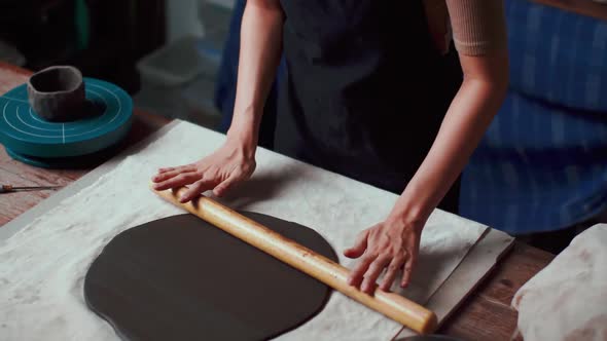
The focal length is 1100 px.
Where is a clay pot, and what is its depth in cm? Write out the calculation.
Pixel: (58, 93)
Edge pixels: (30, 78), (83, 111)
Span in pixels = √((83 − 30)² + (111 − 78)²) = 62 px
True span ≈ 9.9 cm
Depth = focal length × true span / span in pixels = 1100 × 9.9 / 62 = 175.6 cm
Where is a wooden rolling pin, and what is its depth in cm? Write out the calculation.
Pixel: (305, 261)
Edge pixels: (152, 189), (434, 329)
Span in pixels = √((434 − 152)² + (329 − 189)²) = 315 px
True span ≈ 43.2 cm
Depth = focal length × true span / span in pixels = 1100 × 43.2 / 315 = 150.9 cm
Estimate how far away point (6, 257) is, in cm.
152.7
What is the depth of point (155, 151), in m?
1.76
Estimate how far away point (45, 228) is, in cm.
157.8
